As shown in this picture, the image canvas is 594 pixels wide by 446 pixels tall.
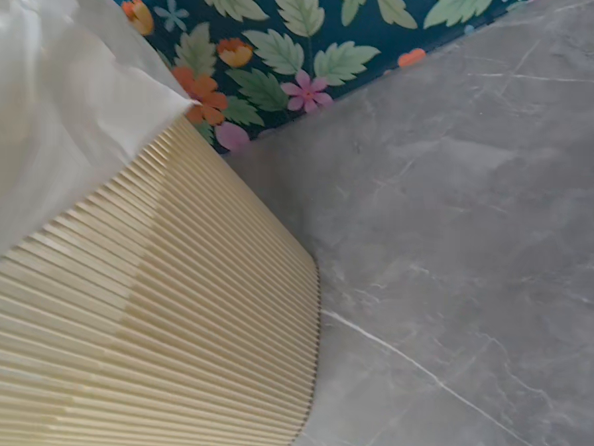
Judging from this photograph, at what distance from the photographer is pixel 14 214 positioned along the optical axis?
17.9cm

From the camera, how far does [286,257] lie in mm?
379

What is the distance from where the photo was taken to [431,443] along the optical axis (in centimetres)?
30.1

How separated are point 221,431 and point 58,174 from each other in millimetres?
188

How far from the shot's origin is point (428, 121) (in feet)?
1.48

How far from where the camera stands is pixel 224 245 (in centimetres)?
29.8

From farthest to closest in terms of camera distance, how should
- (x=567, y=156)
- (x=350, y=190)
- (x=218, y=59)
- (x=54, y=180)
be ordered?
(x=218, y=59)
(x=350, y=190)
(x=567, y=156)
(x=54, y=180)

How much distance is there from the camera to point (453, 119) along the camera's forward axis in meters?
0.43

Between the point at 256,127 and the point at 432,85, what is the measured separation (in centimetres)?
23.8

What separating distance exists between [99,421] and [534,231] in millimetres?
317

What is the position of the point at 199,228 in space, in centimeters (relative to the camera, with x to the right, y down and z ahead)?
(-5.7, 0.4, 27.8)

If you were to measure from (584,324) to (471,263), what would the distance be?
0.09 m

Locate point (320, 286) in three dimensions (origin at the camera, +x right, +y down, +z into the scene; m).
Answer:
(0.025, 0.058, 0.425)

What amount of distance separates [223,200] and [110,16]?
118 millimetres

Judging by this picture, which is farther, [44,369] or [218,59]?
[218,59]

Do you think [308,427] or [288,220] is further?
[288,220]

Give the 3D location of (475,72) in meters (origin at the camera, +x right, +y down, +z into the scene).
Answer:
(0.182, -0.141, 0.446)

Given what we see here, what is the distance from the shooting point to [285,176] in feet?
1.75

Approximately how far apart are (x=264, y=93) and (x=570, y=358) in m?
0.43

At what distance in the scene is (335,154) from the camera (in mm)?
504

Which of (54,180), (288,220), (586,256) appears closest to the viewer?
(54,180)

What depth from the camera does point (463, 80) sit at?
44.9cm

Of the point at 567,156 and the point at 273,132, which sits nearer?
the point at 567,156
